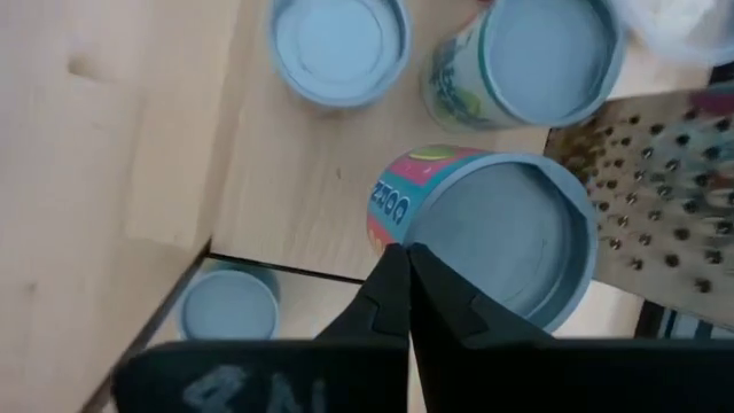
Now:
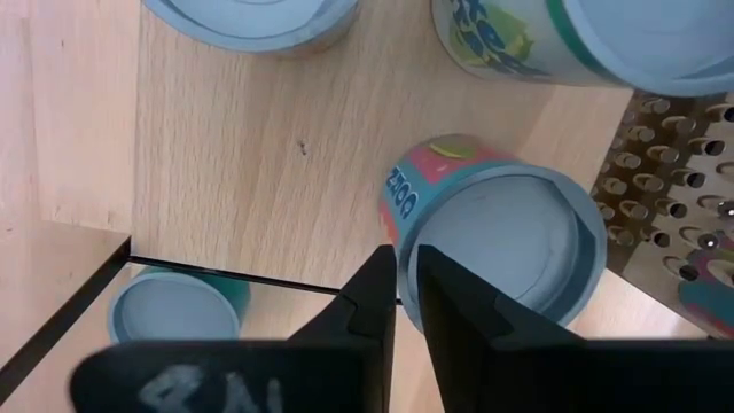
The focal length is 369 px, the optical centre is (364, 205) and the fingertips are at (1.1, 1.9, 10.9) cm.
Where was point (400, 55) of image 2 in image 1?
[401, 119]
